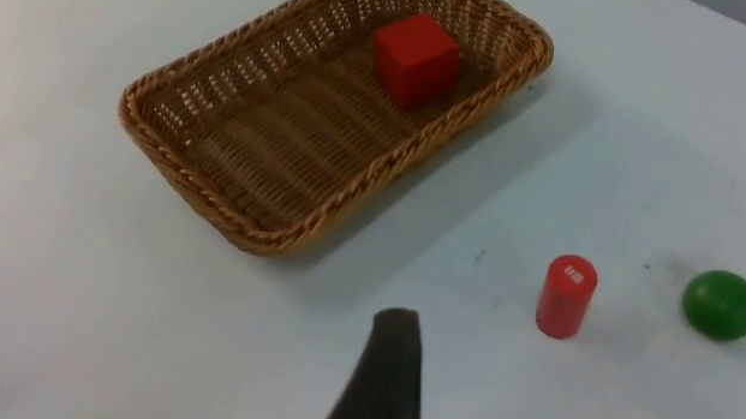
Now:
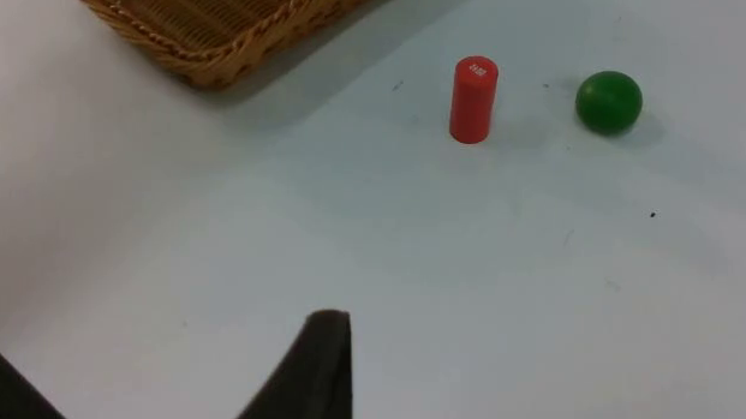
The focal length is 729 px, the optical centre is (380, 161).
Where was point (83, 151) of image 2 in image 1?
[145, 322]
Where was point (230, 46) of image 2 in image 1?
[302, 224]
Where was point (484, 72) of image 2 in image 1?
[581, 278]
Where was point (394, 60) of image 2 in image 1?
[477, 222]
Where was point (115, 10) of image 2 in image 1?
[185, 176]
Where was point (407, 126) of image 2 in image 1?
[489, 311]
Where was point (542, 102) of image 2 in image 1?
[642, 289]
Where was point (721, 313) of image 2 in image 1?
out of view
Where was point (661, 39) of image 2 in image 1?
out of view
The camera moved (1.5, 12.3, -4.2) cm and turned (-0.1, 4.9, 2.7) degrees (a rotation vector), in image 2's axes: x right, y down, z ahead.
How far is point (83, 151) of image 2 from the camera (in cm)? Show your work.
Match in image 1: (145, 322)
Lens distortion: small
Corrected for the turn = (145, 322) rotated by (0.1, -4.9, -2.7) degrees = (82, 338)
Parallax in y = 338 - 151 = 187 px
Pixels from centre = 338 - 161 = 177 px
Depth = (focal length × move down - pixels from centre × move ahead) / parallax = (729 × 12.3 - 177 × (-4.2)) / 187 = (8966.7 - (-743.4)) / 187 = 9710.1 / 187 = 51.9 cm
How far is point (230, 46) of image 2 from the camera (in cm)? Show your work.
Match in image 1: (302, 224)
Lens distortion: small
Corrected for the turn = (302, 224) rotated by (0.1, -4.9, -2.7) degrees = (241, 229)
Parallax in y = 229 - 46 = 183 px
Pixels from centre = 229 - 161 = 68 px
Depth = (focal length × move down - pixels from centre × move ahead) / parallax = (729 × 12.3 - 68 × (-4.2)) / 183 = (8966.7 - (-285.6)) / 183 = 9252.3 / 183 = 50.6 cm
